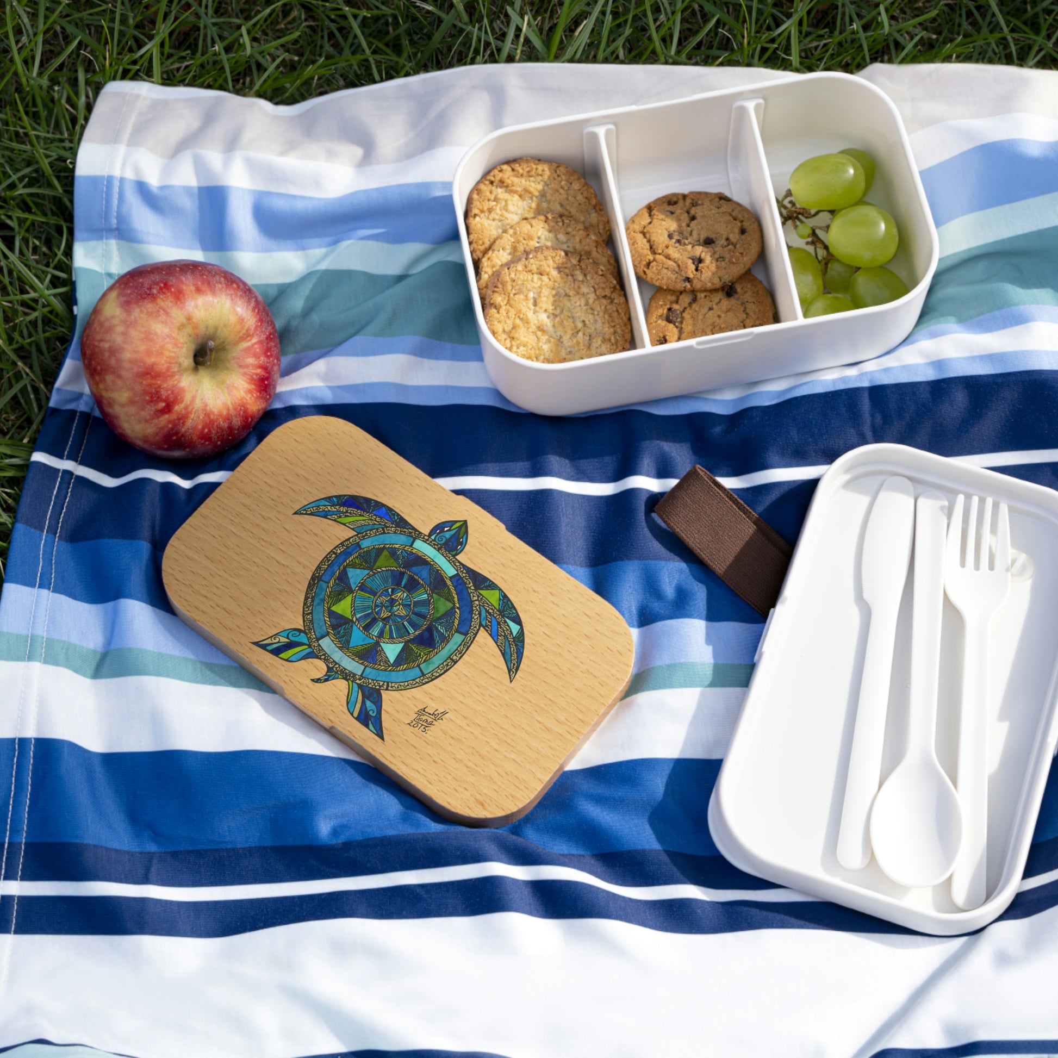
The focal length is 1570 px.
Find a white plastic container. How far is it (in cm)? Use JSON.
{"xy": [749, 175], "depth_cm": 64.3}
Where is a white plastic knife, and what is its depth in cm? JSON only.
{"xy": [876, 658], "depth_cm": 58.5}
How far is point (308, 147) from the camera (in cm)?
67.9
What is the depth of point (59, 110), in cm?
69.7
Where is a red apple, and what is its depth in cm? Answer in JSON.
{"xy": [180, 359], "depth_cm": 60.7}
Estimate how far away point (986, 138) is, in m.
0.651
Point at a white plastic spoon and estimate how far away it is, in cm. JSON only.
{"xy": [919, 775], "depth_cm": 57.0}
